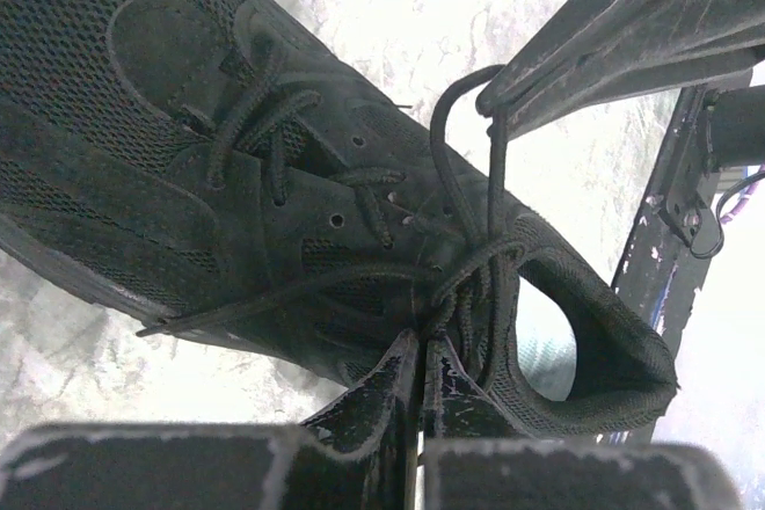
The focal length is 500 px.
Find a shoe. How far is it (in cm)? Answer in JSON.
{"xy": [197, 173], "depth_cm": 12.1}
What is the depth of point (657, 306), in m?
0.402
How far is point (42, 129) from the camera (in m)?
0.108
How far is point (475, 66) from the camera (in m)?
0.262
